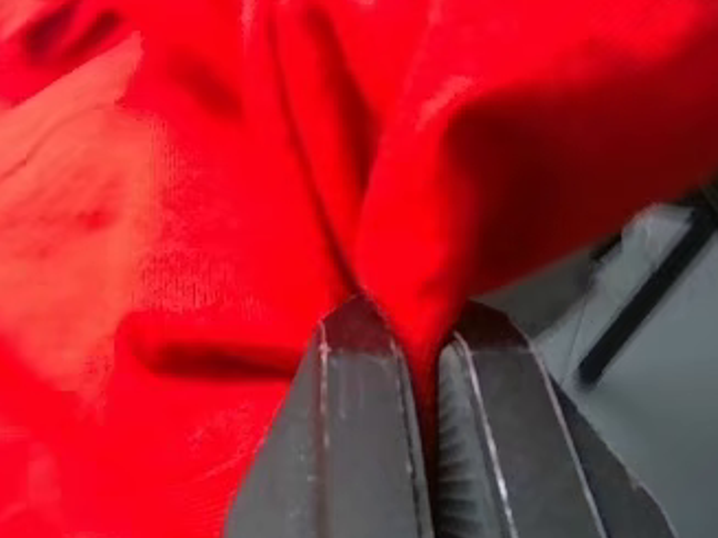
Report the depth value at the red cloth at 484,141. Use millimetres. Answer in a sentence.
=> The camera is separated from the red cloth at 484,141 by 74 mm.
Report the depth value at pixel 356,337. Use millimetres. Answer in a sentence.
=> The camera is separated from pixel 356,337 by 77 mm.
Report the depth value at pixel 242,62. Use millimetres. Answer in a sentence.
=> The camera is separated from pixel 242,62 by 104 mm.
